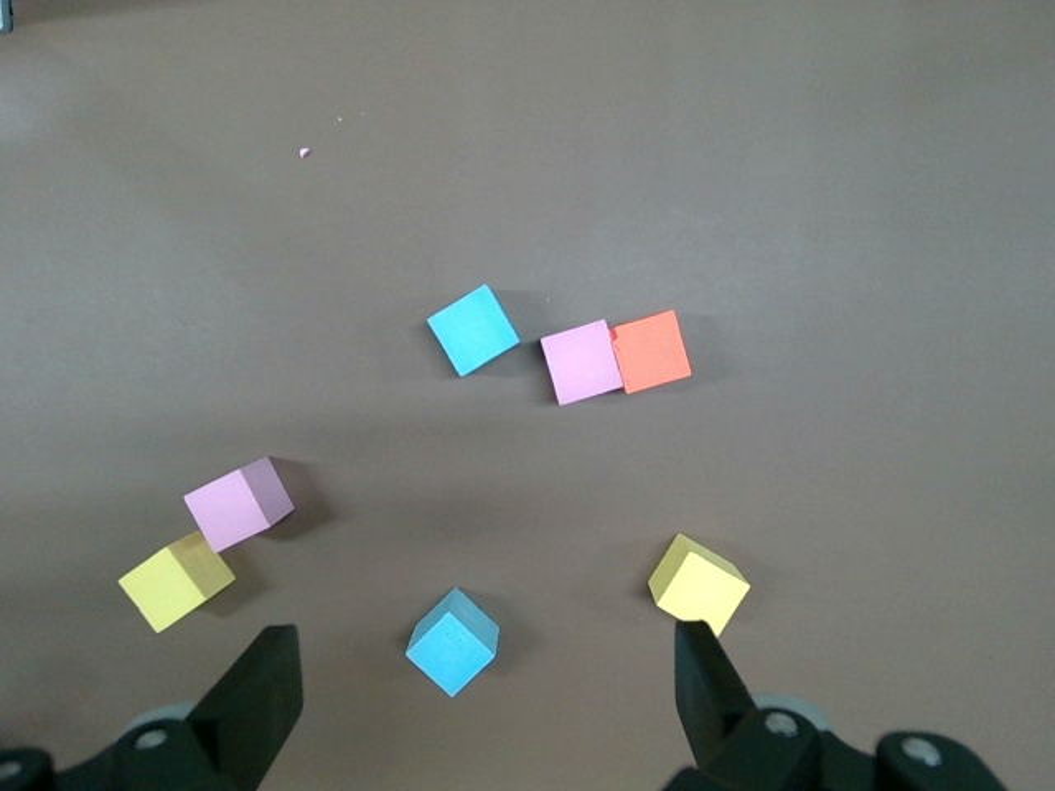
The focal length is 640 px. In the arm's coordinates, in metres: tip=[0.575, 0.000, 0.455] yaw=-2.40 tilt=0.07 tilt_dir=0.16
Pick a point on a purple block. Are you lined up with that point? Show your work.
Purple block: at (581, 358)
Going straight down, the gripper lands at: (543, 422)
Gap right in the image ≈ 0.035 m
Gap up in the image ≈ 0.062 m
Image right, in the arm's axes = (cos(yaw), sin(yaw)) = (cos(-2.40), sin(-2.40)) = (-0.737, -0.675)
Image up, in the arm's axes = (-sin(yaw), cos(yaw)) = (0.675, -0.737)
Move = gap right × image right + gap up × image up = 0.035 × (-0.737, -0.675) + 0.062 × (0.675, -0.737) = (0.016, -0.069) m
Target = tip + move = (0.575, 0.000) + (0.016, -0.069) = (0.591, -0.069) m
Distance to move = √(0.016² + (-0.069)²) = 0.071 m
Lined up (within 0.02 m)? 0.071 ≥ 0.02, so no
